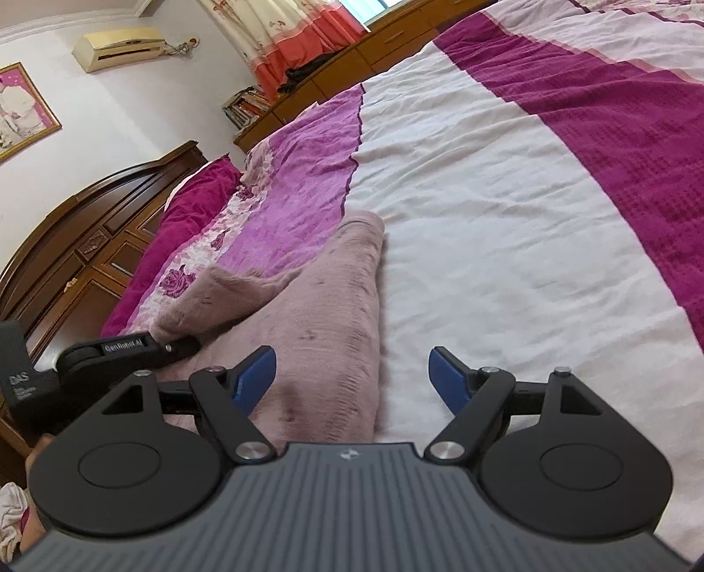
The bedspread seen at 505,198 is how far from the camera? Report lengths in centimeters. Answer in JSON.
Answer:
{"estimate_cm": 25.7}
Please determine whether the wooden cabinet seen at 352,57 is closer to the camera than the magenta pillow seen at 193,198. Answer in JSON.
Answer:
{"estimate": false}
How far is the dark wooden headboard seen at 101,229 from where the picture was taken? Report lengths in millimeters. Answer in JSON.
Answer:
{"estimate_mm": 1183}
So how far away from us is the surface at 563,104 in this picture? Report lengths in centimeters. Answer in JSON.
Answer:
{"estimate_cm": 27.7}
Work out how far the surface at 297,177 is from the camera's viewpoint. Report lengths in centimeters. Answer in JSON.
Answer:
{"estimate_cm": 84.9}
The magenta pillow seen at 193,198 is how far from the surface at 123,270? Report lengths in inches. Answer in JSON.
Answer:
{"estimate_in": 16.7}
